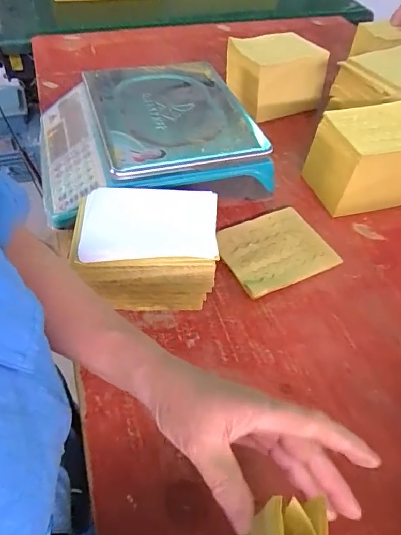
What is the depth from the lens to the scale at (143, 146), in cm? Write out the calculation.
Edges: (42, 183), (271, 144)
Actual size across the line of sight ~ 37.8 cm
Size in pixels = sqrt((271 - 42)**2 + (183 - 144)**2) = 232 px
Focal length ~ 400 px
Distance = focal length * actual size / size in pixels = 400 * 37.8 / 232 = 65.2 cm
